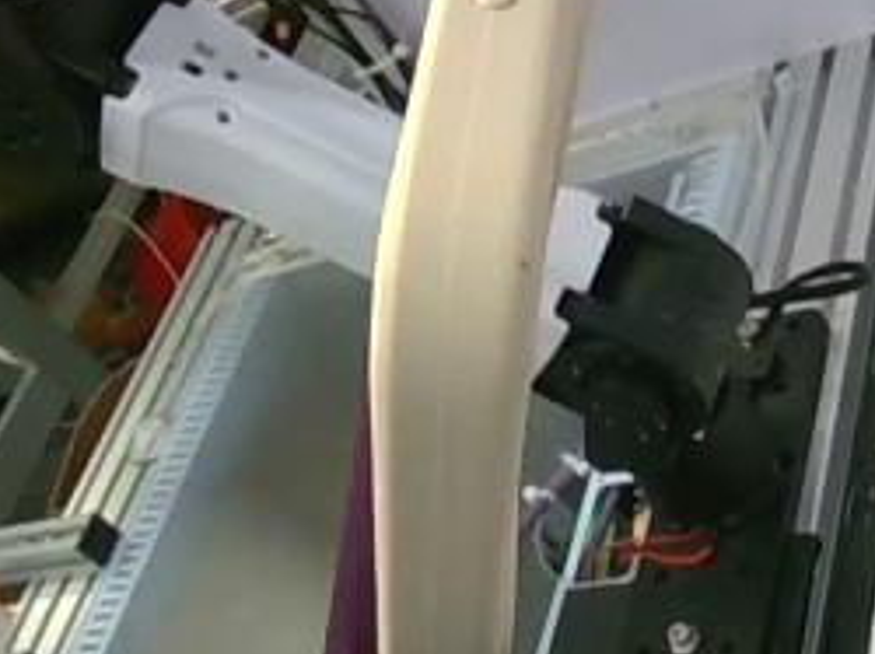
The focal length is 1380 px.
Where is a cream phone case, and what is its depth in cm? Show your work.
Pixel: (512, 8)
Edges: (395, 179), (554, 202)
Span in pixels = sqrt((554 - 395)^2 + (202 - 179)^2) = 161 px
Real span ≈ 1.2 cm
Depth = focal length * real span / span in pixels = 1380 * 1.2 / 161 = 10.3 cm
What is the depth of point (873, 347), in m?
0.64
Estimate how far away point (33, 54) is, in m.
0.48
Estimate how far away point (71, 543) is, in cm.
91.1
